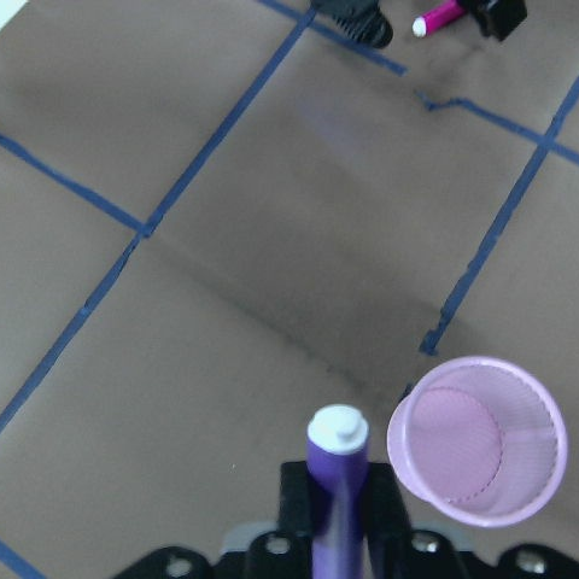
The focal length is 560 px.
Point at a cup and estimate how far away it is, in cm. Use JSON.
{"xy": [477, 484], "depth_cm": 38.3}
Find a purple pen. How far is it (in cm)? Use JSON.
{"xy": [334, 484], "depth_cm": 14.4}
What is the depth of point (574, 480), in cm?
38.9
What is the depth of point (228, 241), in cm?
44.9
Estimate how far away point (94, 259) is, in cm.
44.8
